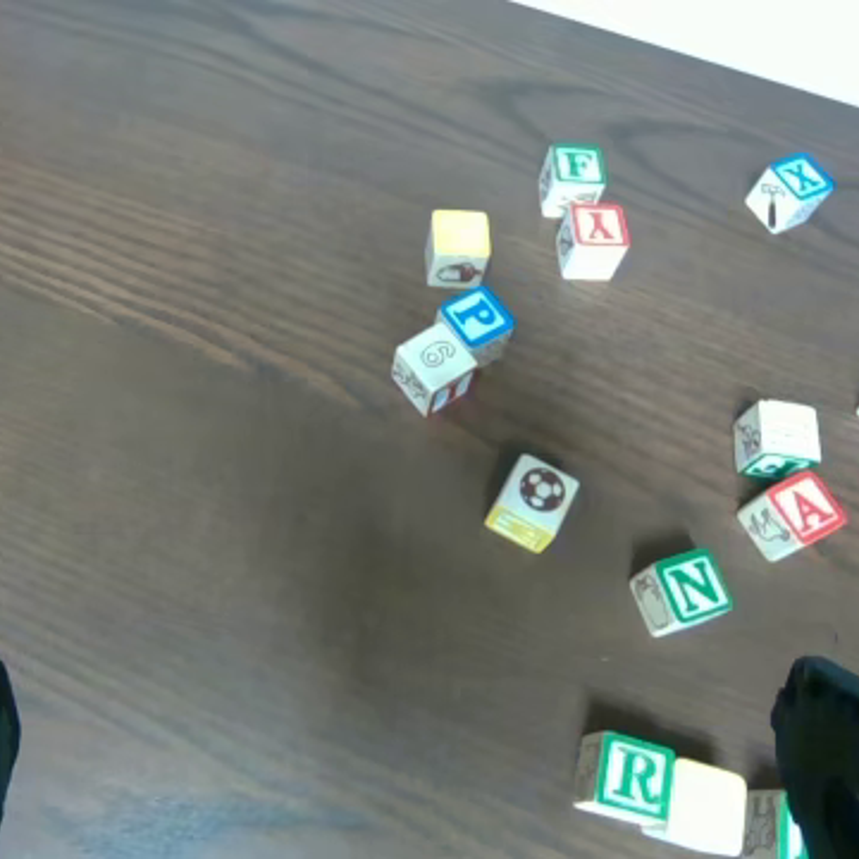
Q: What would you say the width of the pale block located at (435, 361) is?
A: About 3.9 cm.
